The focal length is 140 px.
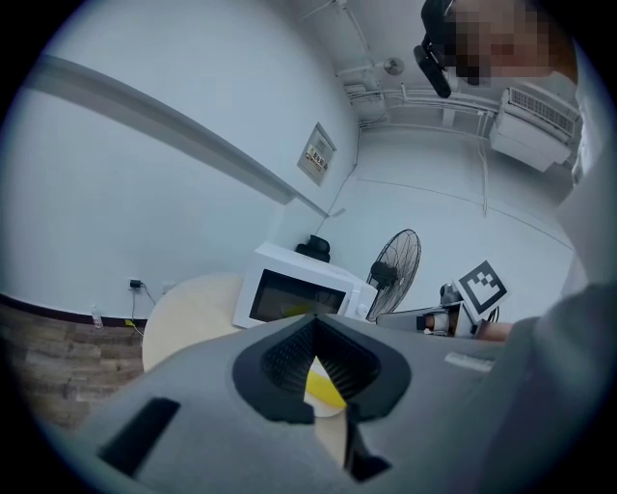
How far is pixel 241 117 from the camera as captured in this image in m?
0.725

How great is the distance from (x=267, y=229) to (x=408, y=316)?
4.543ft

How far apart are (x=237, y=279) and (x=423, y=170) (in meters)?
2.206

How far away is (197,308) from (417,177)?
2.235m

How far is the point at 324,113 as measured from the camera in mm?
1245

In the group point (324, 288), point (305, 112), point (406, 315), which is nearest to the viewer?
point (406, 315)

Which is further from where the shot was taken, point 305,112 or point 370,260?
point 370,260

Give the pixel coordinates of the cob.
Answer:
(324,388)

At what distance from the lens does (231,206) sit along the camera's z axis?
3.481 ft

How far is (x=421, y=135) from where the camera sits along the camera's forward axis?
4.756 feet

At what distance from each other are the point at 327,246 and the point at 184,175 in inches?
62.11

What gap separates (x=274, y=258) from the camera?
0.389 meters

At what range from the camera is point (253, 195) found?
1.174 m

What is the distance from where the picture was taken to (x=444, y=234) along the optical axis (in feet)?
3.871

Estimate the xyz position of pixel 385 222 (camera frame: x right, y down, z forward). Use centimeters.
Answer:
(85.7, -26.1, 157.4)

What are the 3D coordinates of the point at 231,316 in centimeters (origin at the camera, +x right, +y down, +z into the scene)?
(-27.1, 24.6, 42.9)

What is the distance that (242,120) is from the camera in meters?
0.739
